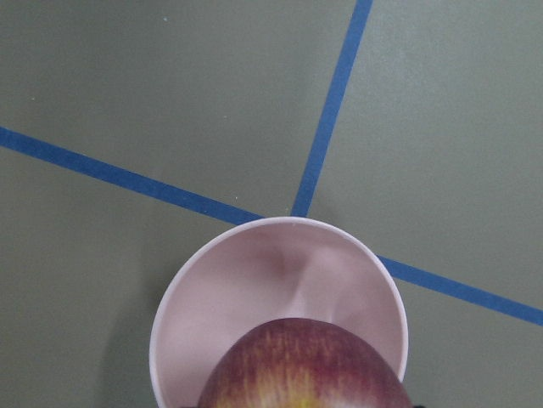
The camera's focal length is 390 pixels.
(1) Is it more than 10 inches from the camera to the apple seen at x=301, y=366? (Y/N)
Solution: N
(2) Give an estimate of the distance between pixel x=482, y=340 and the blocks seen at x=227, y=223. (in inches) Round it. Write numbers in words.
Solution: blocks not found
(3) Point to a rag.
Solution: not found
